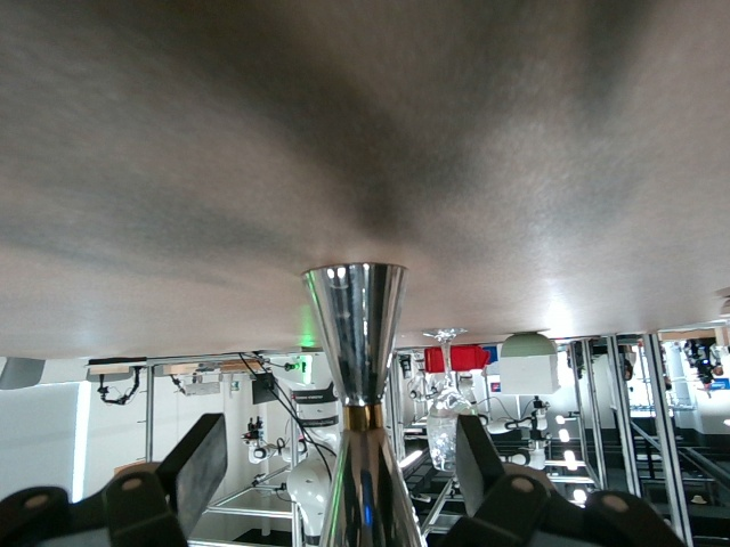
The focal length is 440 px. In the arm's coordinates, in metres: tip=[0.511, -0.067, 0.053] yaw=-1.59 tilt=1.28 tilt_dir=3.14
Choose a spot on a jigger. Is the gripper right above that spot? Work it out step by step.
Jigger: at (355, 331)
Going straight down, the gripper lands at: (339, 419)
Offset right in the picture: about 0.009 m
Offset up in the picture: about 0.013 m
Picture right, in the arm's axes = (cos(yaw), sin(yaw)) = (cos(-1.59), sin(-1.59)) = (-0.019, -1.000)
Picture up, in the arm's axes = (-sin(yaw), cos(yaw)) = (1.000, -0.019)
Move = offset right * picture right + offset up * picture up = 0.009 * (-0.019, -1.000) + 0.013 * (1.000, -0.019) = (0.013, -0.009) m
New position = tip + move = (0.511, -0.067) + (0.013, -0.009) = (0.524, -0.076) m
Distance to move = sqrt(0.013^2 + (-0.009)^2) = 0.016 m
Lined up (within 0.02 m)? 0.016 < 0.02, so yes
